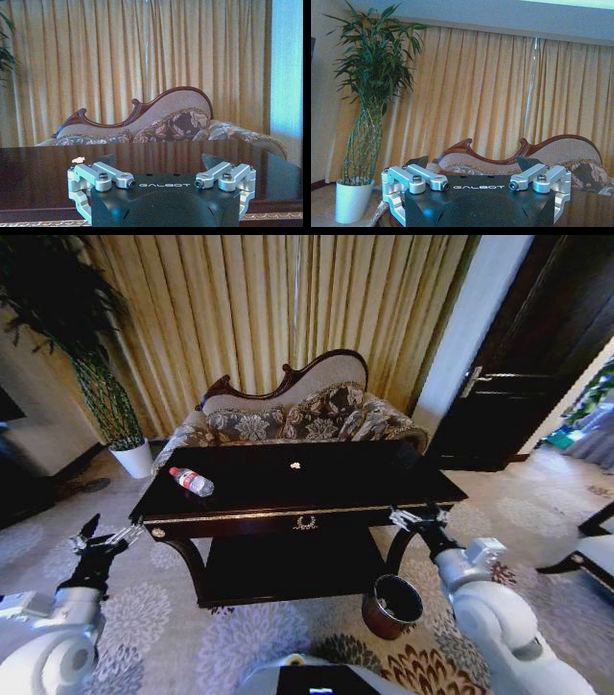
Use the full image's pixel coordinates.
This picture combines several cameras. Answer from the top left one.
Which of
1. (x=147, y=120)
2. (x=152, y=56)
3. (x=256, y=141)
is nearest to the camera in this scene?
(x=256, y=141)

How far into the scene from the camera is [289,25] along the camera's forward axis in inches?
69.67

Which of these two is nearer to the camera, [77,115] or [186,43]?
[77,115]

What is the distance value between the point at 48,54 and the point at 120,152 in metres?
2.299

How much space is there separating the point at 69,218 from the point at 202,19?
2.637 m

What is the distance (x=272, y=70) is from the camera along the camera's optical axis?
205.7cm

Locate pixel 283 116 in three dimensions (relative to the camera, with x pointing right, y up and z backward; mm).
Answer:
(1378, -27, -1901)

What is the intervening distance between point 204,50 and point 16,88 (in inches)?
98.70

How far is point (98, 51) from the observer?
2389mm

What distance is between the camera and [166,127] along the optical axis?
5.535ft

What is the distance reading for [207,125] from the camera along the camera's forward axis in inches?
65.77

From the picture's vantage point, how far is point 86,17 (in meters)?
2.351

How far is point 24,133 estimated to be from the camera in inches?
96.62

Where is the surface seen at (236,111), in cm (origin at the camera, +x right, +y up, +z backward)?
(117.2, 4.2, -248.0)

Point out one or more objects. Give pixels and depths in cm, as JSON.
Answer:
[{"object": "paper scrap", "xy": [77, 159], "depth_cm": 58.0}]

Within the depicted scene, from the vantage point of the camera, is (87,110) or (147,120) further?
(87,110)

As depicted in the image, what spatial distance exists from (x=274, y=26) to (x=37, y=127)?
3098 millimetres

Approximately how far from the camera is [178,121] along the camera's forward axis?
1682 mm
